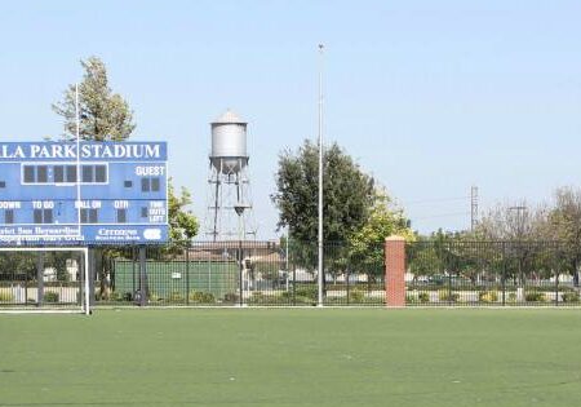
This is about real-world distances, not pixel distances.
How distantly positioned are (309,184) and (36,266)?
18.0 m

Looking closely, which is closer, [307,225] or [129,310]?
[129,310]

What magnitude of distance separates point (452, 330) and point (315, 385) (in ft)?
50.0

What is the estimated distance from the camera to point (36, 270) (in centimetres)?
5333

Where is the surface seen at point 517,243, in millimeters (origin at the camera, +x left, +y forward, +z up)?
(-10024, 54499, -1804)

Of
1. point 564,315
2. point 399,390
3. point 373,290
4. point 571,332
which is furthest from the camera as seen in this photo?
point 373,290

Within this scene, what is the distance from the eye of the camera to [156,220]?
43700 millimetres

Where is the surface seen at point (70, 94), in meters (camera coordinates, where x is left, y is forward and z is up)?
(11.60, 63.32, 5.73)

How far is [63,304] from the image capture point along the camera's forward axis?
4900 centimetres

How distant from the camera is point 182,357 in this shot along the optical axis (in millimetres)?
20424

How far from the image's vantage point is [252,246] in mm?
56646

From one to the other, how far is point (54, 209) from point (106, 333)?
53.7ft

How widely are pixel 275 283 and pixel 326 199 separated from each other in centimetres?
1319

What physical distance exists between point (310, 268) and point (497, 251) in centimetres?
870

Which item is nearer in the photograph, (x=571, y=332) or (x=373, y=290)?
(x=571, y=332)

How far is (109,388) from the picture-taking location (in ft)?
49.8

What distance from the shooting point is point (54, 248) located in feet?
140

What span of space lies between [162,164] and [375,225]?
29440 mm

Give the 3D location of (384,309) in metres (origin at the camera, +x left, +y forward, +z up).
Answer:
(-3.58, 46.46, -4.06)

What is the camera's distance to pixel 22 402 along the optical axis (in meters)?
13.7

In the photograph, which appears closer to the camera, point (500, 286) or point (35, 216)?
point (35, 216)

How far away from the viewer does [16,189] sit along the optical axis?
141 ft

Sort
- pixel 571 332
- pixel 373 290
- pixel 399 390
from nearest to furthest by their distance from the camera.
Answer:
1. pixel 399 390
2. pixel 571 332
3. pixel 373 290
